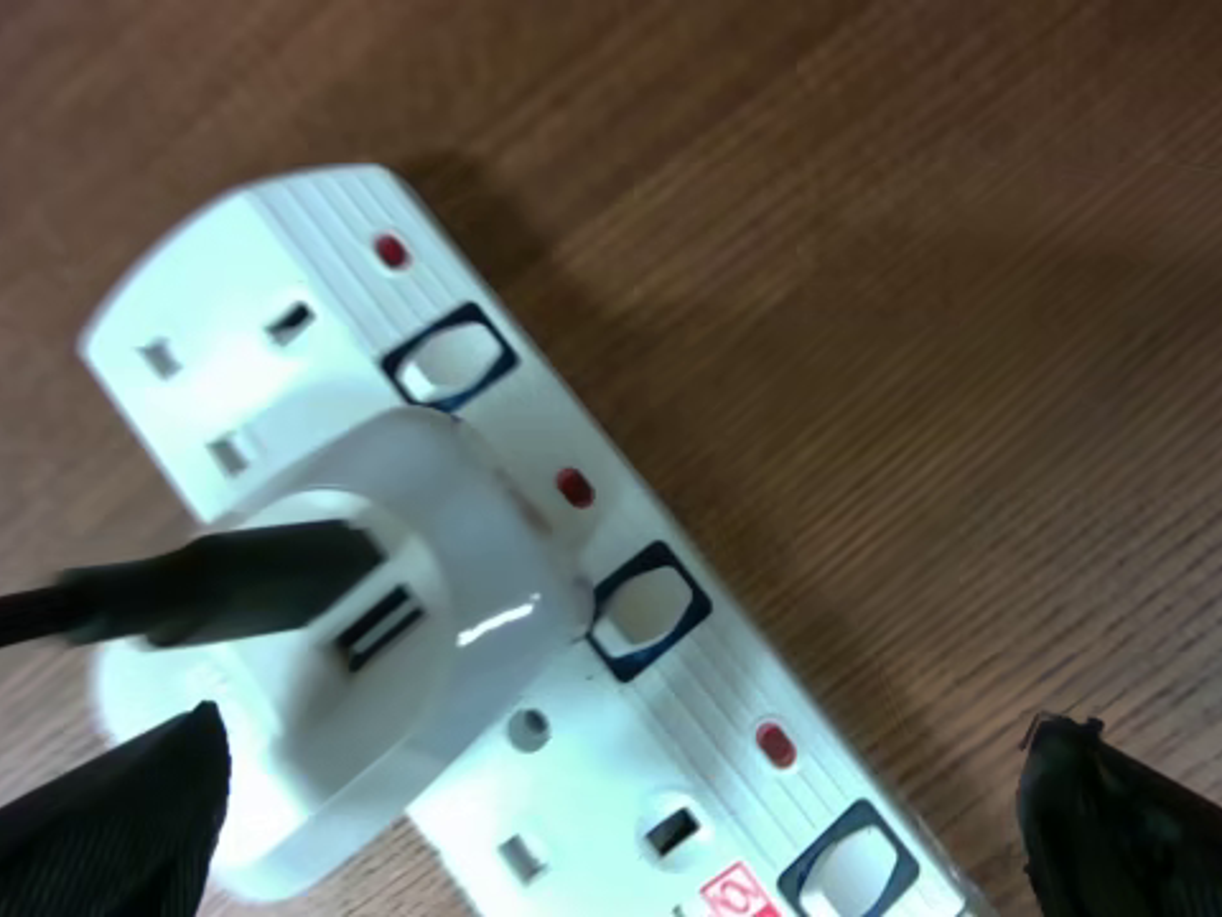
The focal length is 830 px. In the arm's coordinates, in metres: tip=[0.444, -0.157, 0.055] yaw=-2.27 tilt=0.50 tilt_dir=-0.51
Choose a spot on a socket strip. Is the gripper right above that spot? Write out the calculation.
Socket strip: pixel (665, 790)
Going straight down, the gripper lands at: (651, 687)
Error right in the picture ≈ 0.003 m
Error up in the picture ≈ -0.016 m
Picture right, in the arm's axes = (cos(yaw), sin(yaw)) = (cos(-2.27), sin(-2.27)) = (-0.644, -0.765)
Picture up, in the arm's axes = (-sin(yaw), cos(yaw)) = (0.765, -0.644)
Move = error right × picture right + error up × picture up = 0.003 × (-0.644, -0.765) + (-0.016) × (0.765, -0.644) = (-0.014, 0.008) m
Target = tip + move = (0.444, -0.157) + (-0.014, 0.008) = (0.430, -0.149) m
Distance to move = √((-0.014)² + 0.008²) = 0.016 m
Lined up (within 0.02 m)? 0.016 < 0.02, so yes
